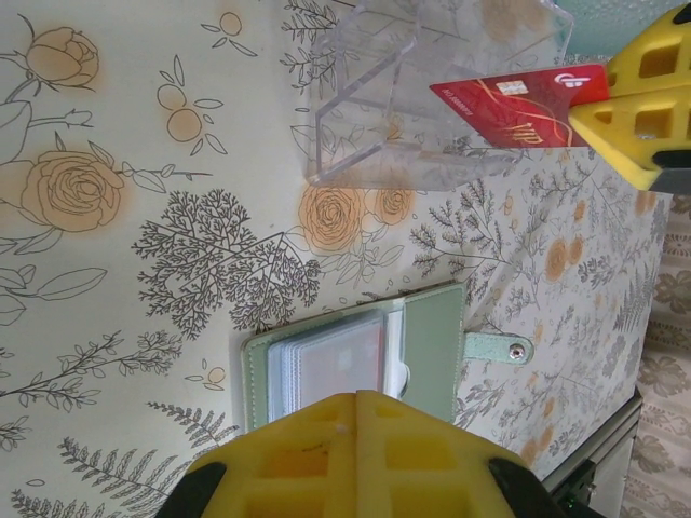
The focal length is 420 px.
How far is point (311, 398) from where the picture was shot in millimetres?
199

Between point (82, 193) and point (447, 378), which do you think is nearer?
point (82, 193)

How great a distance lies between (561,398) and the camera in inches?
17.83

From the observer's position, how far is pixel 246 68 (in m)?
0.163

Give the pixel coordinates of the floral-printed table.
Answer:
(130,270)

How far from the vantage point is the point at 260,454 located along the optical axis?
0.068m

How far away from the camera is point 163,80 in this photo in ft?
0.476

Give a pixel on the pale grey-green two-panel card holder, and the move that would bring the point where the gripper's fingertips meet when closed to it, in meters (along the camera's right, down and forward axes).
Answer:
(432,345), offset (0.051, 0.020, 0.171)

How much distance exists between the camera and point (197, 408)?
0.579 ft

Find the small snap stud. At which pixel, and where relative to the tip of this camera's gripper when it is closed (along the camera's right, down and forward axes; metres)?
[519, 351], offset (0.116, 0.029, 0.195)

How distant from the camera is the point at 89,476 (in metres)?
0.154

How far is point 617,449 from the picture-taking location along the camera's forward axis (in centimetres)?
64.4

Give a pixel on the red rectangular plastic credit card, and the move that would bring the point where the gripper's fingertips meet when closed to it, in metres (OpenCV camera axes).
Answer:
[518,101], offset (0.058, -0.090, 0.054)

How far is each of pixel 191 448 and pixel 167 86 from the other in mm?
145

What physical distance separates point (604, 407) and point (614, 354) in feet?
0.248

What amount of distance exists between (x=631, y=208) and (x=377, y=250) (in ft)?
1.334

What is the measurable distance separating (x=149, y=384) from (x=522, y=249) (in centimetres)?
27.9

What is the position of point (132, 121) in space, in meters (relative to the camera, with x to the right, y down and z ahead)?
(-0.073, -0.047, 0.141)

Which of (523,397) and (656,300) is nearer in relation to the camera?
(523,397)

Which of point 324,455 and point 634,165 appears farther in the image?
point 634,165

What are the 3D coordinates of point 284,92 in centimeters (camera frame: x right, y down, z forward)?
(-2.7, -7.0, 17.5)
